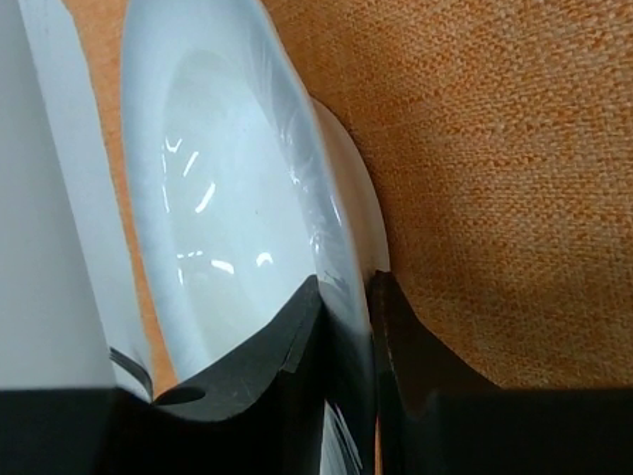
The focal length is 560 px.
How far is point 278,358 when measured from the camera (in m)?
0.091

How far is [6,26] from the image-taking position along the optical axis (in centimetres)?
67.5

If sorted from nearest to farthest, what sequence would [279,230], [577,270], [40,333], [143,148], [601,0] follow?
[601,0], [577,270], [279,230], [143,148], [40,333]

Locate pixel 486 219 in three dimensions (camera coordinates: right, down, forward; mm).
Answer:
(37, -4, 120)

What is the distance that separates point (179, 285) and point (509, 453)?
0.744ft

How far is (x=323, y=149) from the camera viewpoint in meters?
0.110

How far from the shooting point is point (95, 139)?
0.458 metres

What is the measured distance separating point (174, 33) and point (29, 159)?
57.6cm

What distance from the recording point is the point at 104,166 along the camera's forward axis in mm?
452

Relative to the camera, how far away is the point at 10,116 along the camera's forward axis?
0.676 meters

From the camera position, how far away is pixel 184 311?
0.806ft

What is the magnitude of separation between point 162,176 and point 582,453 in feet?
0.737

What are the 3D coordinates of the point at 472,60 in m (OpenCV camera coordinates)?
(0.032, -0.036, 0.111)

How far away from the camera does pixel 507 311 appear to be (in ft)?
0.404

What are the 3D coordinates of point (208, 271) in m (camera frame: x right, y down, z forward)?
(-0.043, 0.014, 0.234)

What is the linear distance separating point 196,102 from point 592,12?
5.83 inches

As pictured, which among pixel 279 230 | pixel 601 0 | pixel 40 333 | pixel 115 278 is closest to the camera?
pixel 601 0

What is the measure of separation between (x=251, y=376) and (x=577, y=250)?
0.065m

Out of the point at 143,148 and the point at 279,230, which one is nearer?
the point at 279,230

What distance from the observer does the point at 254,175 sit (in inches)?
7.67

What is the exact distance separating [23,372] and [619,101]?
28.53 inches

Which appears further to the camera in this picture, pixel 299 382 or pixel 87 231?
pixel 87 231
